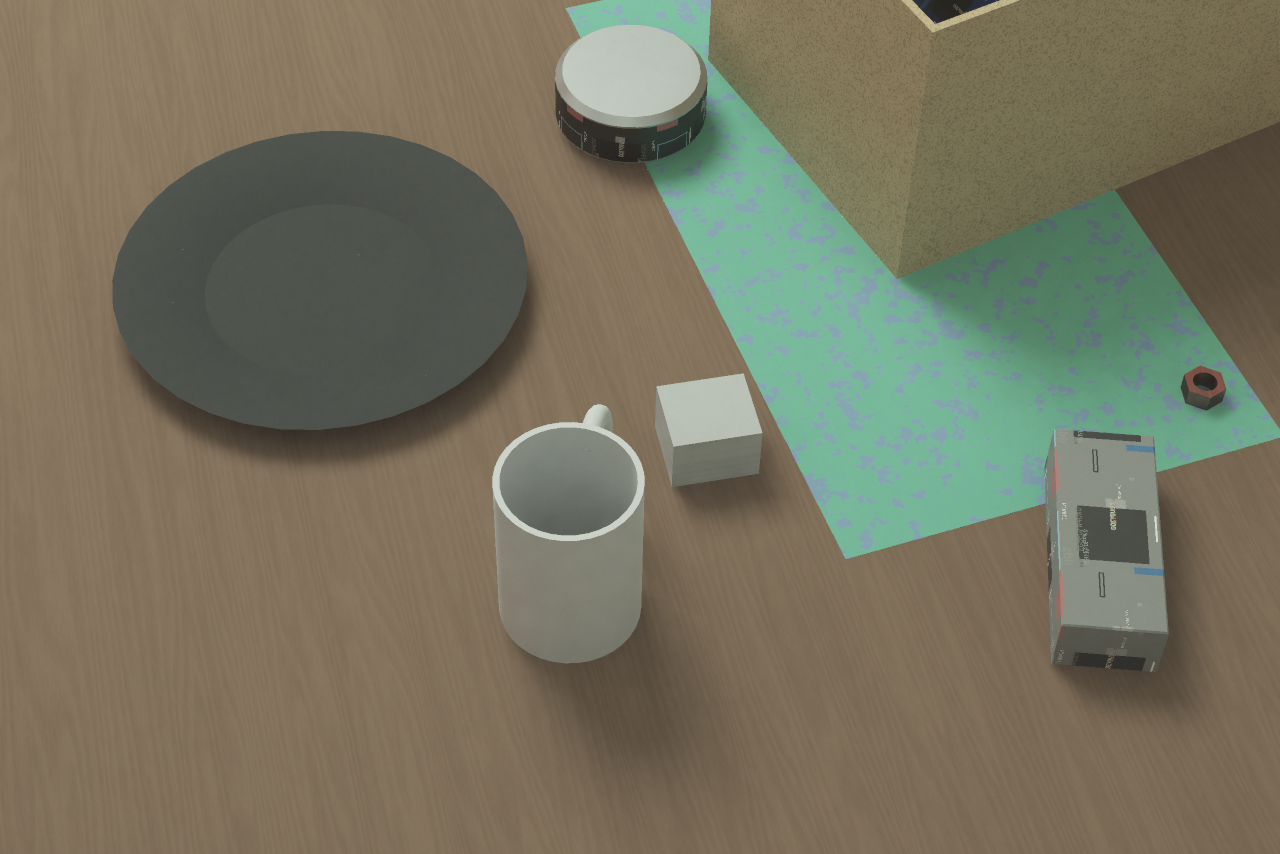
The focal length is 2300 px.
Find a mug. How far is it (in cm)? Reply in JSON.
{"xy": [569, 574], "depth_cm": 101.6}
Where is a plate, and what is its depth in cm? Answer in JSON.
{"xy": [319, 280], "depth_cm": 121.8}
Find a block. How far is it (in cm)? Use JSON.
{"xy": [708, 430], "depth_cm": 111.9}
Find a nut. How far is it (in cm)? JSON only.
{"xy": [1207, 381], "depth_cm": 118.1}
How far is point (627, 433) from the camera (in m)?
1.16
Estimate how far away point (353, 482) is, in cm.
113.5
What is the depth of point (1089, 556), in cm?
107.3
